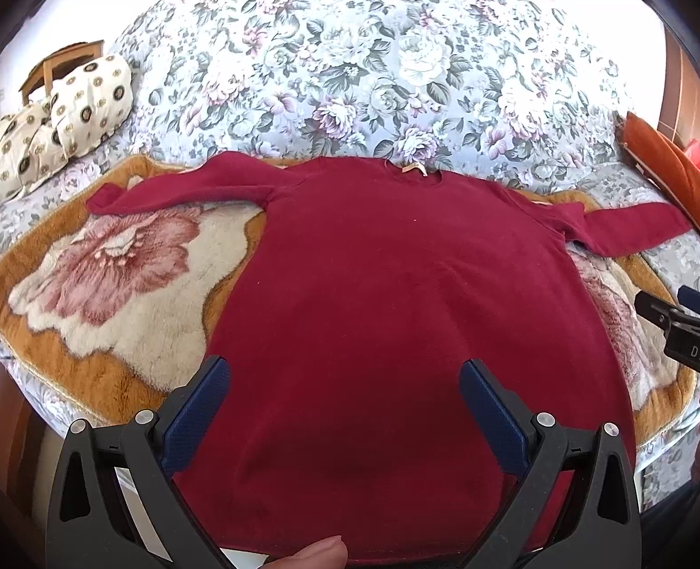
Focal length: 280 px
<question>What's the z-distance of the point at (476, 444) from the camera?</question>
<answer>Roughly 12.7 cm.</answer>
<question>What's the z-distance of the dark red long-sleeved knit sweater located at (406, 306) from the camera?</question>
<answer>Roughly 19.6 cm.</answer>
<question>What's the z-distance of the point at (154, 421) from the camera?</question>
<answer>Roughly 6.1 cm.</answer>
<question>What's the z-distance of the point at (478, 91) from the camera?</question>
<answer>Roughly 38.8 cm.</answer>
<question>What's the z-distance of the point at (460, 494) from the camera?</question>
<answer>Roughly 10.7 cm.</answer>
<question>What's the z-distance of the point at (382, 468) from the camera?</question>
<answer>Roughly 12.0 cm.</answer>
